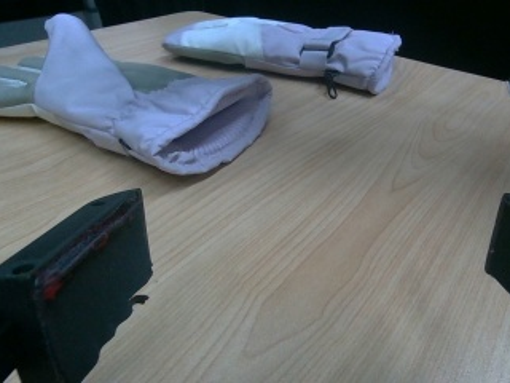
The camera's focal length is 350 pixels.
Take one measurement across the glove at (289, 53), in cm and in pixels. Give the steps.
True size: about 23.2 cm
Edge pixels: (169, 35), (391, 70)
Size in pixels = sqrt((391 - 169)^2 + (70 - 35)^2) = 225 px
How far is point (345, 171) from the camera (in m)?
0.223
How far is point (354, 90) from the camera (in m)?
0.325
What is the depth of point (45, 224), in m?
0.179
